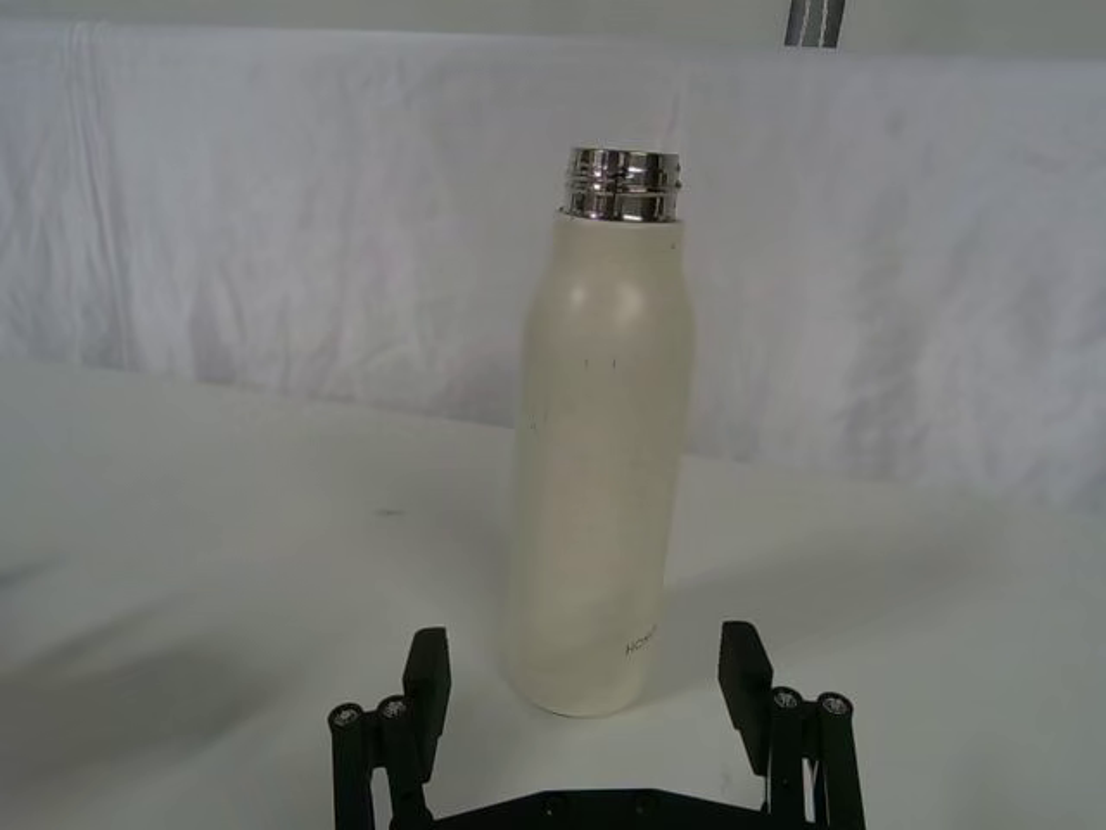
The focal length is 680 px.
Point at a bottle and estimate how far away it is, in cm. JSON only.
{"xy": [609, 341], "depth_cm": 23.6}
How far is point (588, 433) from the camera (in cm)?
24.9
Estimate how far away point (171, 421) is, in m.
0.565
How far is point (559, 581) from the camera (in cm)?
27.6
